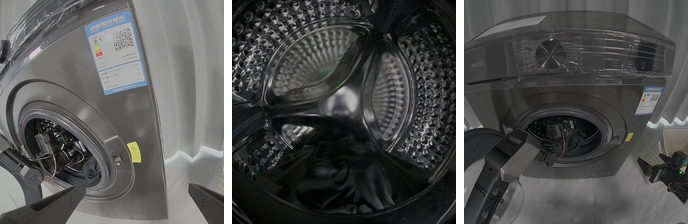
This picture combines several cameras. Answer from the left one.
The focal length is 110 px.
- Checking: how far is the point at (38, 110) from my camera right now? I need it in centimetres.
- 24.4 centimeters
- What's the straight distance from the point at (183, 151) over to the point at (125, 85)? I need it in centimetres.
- 74.8 centimeters
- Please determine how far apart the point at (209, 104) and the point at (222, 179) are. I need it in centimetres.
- 43.1 centimeters
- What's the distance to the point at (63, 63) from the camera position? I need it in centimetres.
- 17.6 centimeters
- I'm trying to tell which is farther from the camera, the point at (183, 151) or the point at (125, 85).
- the point at (183, 151)
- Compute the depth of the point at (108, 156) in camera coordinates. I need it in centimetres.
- 24.0 centimeters
